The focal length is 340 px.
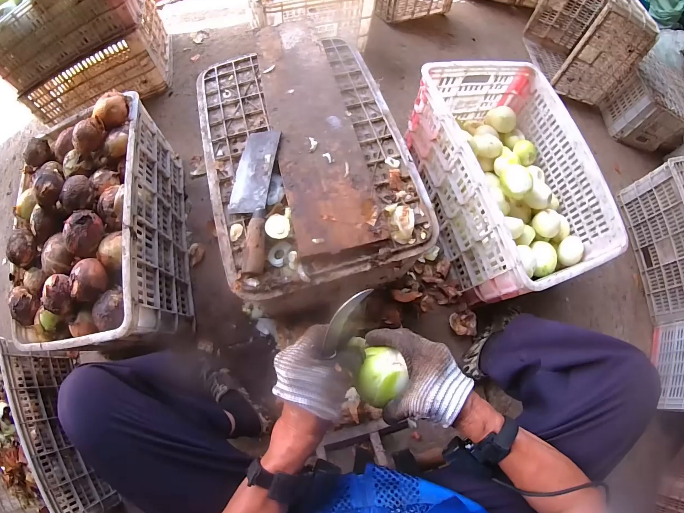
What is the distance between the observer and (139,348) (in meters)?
0.614

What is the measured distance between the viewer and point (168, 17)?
99.3 cm

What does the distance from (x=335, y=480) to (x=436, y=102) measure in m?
0.672

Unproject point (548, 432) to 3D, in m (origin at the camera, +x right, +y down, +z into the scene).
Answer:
(0.254, 0.213, 0.317)

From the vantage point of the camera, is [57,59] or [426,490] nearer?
[426,490]

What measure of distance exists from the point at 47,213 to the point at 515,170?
3.277ft

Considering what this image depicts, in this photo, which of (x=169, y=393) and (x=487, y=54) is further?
(x=487, y=54)

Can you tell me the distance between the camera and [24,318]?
427 millimetres

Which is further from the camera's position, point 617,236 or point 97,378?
point 617,236

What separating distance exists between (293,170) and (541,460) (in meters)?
0.541

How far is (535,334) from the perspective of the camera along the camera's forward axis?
1.741 feet

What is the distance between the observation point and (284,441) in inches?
12.51

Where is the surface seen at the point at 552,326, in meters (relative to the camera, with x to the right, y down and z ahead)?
(0.374, 0.124, 0.512)

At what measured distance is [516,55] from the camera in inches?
40.40

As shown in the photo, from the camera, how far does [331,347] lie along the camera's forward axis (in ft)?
1.087

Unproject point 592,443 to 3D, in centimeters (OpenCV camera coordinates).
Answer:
(29.9, 22.0, 27.2)

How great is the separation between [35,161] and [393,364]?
83.6cm

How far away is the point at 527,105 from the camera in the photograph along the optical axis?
2.453 feet

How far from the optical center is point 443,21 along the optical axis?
3.459 feet

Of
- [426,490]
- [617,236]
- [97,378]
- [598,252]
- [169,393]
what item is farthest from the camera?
[598,252]

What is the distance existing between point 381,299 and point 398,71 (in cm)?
73.9

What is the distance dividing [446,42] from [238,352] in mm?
1238

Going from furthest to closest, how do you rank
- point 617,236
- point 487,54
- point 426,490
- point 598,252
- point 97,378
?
point 487,54 > point 598,252 > point 617,236 > point 426,490 > point 97,378
